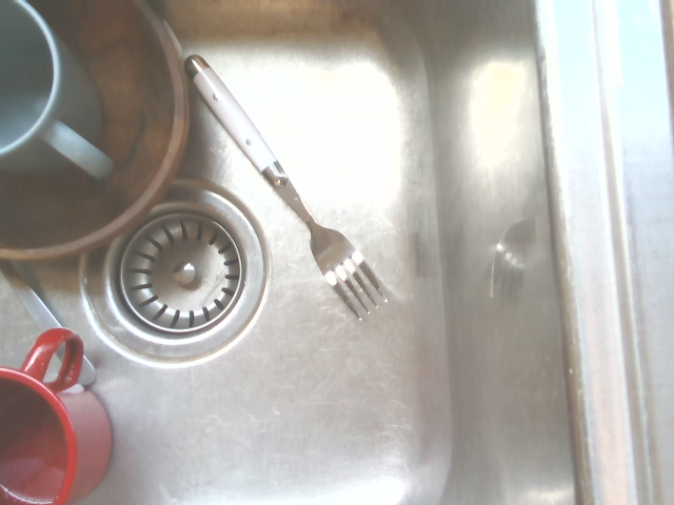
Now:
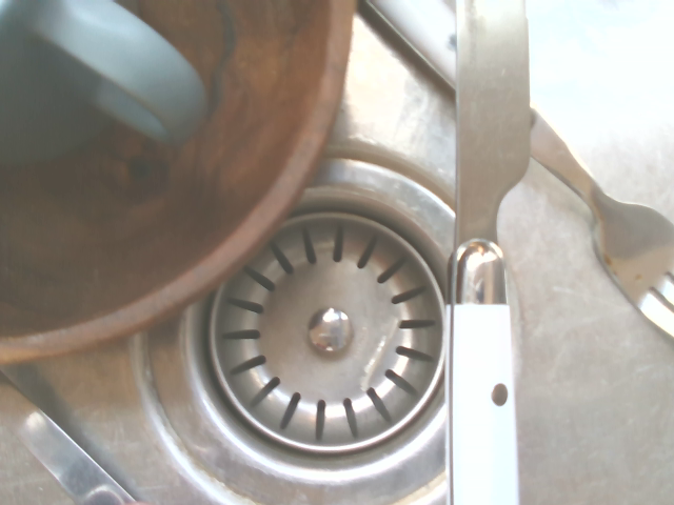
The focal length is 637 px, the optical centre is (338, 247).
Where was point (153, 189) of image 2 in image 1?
[97, 192]
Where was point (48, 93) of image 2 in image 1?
[48, 154]
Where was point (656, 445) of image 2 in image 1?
[324, 345]
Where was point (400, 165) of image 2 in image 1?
[223, 194]
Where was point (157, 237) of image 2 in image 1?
[95, 215]
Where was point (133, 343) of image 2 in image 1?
[80, 264]
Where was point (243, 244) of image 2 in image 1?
[119, 223]
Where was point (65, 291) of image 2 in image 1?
[49, 235]
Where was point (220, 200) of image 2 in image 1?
[127, 201]
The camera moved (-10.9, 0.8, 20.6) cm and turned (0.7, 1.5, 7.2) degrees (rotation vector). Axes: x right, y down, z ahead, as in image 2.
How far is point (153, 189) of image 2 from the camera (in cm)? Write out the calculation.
Match in image 1: (97, 192)
Lens distortion: small
Corrected for the turn = (97, 192) rotated by (-0.7, -1.5, -7.2) degrees = (73, 231)
Disparity in x = 73 − 153 = -80 px
Pixels from centre = 73 − 338 = -265 px
Depth = (focal length × move right − pixels from centre × move ahead) / disparity = (637 × (-10.9) − (-265) × 20.6) / (-80) = (-6943.3 − (-5459)) / (-80) = -1484.3 / (-80) = 18.6 cm
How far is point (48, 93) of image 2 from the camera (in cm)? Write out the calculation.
Match in image 1: (48, 154)
Lens distortion: small
Corrected for the turn = (48, 154) rotated by (-0.7, -1.5, -7.2) degrees = (19, 199)
Disparity in y = 199 − 93 = 106 px
Pixels from centre = 199 − 247 = -48 px
Depth = (focal length × move down − pixels from centre × move ahead) / disparity = (637 × 0.8 − (-48) × 20.6) / 106 = (509.6 − (-988.8)) / 106 = 1498.4 / 106 = 14.1 cm
